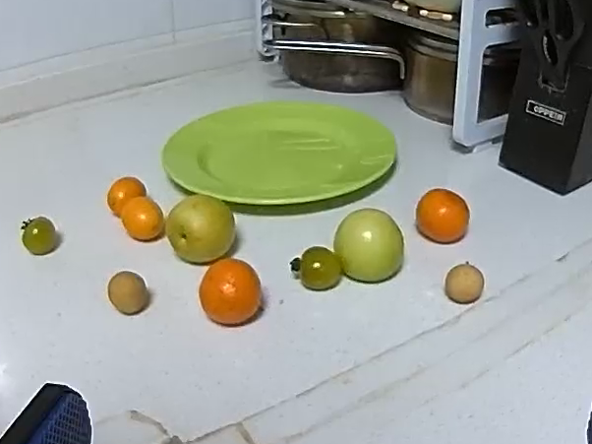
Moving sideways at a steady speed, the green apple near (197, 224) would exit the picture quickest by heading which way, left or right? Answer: Left
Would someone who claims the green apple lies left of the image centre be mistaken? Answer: No
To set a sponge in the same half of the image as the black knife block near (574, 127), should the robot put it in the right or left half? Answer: Right
